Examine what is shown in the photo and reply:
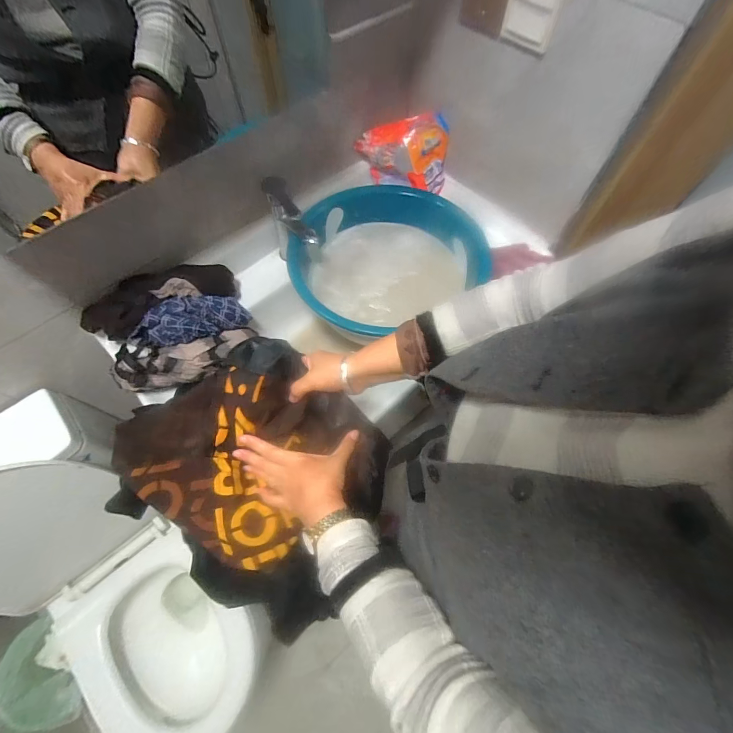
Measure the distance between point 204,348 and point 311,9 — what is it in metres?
1.161

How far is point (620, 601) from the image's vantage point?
161 millimetres

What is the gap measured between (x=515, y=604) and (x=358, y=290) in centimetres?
64.6

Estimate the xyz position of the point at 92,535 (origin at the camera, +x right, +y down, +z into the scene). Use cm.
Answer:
(-61.5, 38.0, 82.8)

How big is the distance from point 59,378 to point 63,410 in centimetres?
6.9

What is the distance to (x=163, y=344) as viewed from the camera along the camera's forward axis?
64.6 centimetres

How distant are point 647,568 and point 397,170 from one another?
87.3cm

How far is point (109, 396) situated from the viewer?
83.0 centimetres

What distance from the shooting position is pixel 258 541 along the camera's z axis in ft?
1.645

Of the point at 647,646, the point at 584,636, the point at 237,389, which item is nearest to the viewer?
the point at 647,646

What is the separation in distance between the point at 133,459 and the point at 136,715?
64.1 cm

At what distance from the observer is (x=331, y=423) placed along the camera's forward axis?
54.1 centimetres

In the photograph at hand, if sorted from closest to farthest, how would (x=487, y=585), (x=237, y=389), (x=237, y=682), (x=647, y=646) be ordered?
(x=647, y=646) < (x=487, y=585) < (x=237, y=389) < (x=237, y=682)

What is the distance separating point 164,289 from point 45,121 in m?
0.492

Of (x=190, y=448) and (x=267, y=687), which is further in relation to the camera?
(x=267, y=687)

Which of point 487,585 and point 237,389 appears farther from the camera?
point 237,389

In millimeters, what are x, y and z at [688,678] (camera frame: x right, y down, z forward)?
(119, 116, 137)

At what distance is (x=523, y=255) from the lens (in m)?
0.816

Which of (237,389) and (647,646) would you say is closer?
(647,646)

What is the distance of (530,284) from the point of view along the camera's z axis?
1.293 feet

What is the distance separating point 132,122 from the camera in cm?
71.4

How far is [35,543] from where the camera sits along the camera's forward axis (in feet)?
2.397

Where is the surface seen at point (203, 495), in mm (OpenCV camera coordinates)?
(-225, 179, 512)
